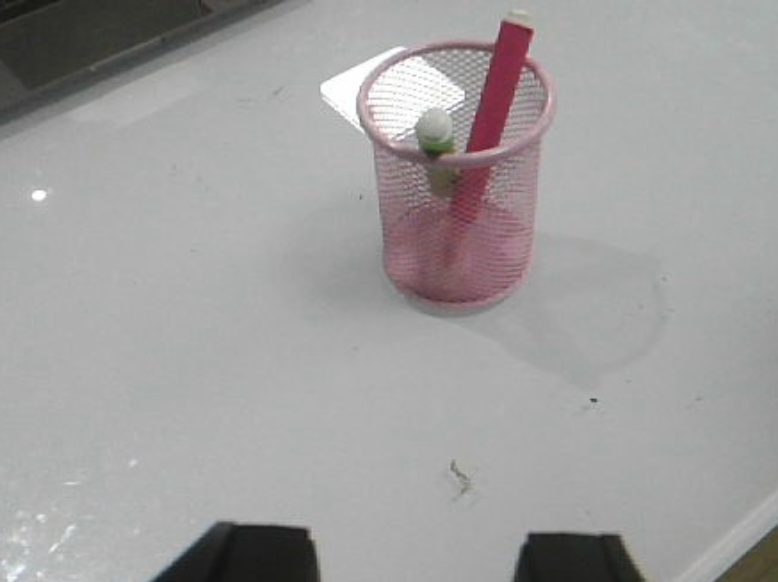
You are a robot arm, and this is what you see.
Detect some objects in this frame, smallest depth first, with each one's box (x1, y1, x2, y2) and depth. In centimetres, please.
1. red pen: [452, 11, 534, 222], 39.6 cm
2. pink mesh pen holder: [358, 41, 554, 310], 40.6 cm

